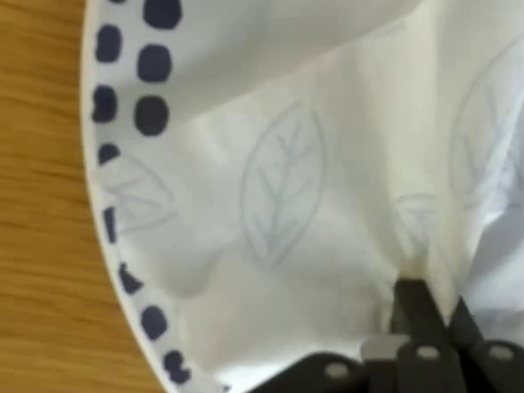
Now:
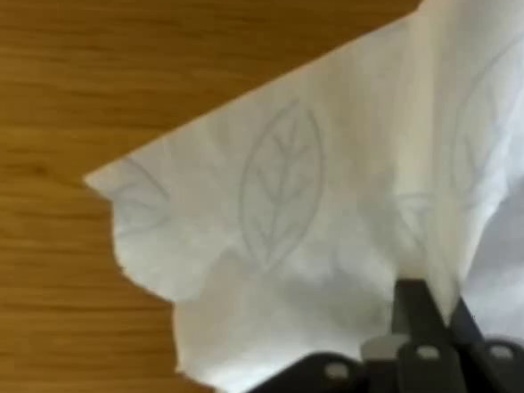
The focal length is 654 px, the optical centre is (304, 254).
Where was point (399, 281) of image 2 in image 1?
moved
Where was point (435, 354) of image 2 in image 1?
on the gripper
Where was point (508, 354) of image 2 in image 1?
on the gripper
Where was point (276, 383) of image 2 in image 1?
on the gripper
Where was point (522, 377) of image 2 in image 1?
on the gripper
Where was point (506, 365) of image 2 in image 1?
on the gripper
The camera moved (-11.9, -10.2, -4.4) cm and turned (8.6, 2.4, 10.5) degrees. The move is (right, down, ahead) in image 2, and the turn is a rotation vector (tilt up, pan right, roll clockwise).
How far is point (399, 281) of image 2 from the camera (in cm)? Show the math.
Same point in image 1: it moved, so can't triangulate
Estimated depth ≈ 16.6 cm
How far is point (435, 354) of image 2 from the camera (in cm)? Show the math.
Same point in image 1: it moves with the camera, so can't triangulate
Estimated depth ≈ 12.7 cm
